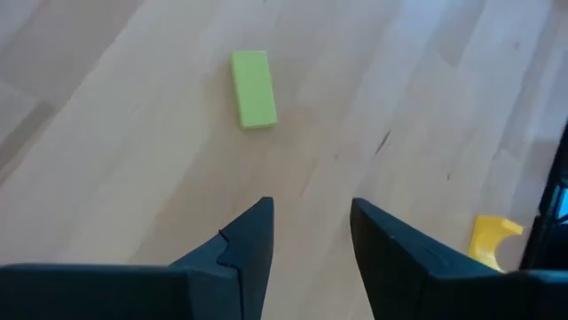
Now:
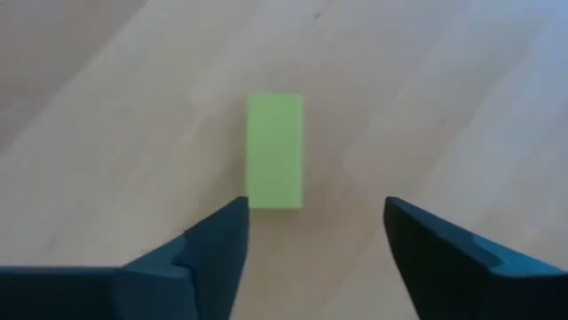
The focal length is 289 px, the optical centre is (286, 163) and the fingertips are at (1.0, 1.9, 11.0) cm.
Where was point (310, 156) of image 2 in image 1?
[276, 95]
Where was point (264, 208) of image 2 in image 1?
[252, 125]
